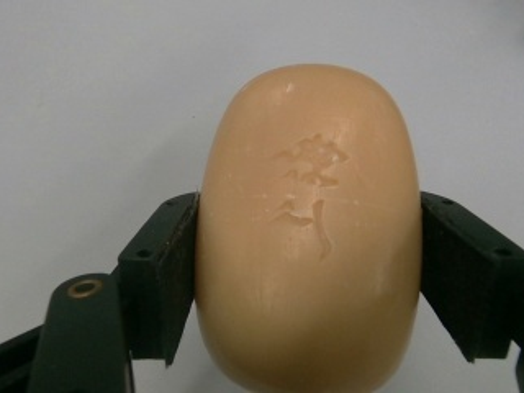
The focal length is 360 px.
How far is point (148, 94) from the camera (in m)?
0.19
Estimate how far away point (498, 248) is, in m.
0.07
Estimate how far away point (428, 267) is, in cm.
8.7
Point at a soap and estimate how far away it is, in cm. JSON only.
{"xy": [308, 256], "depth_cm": 7.4}
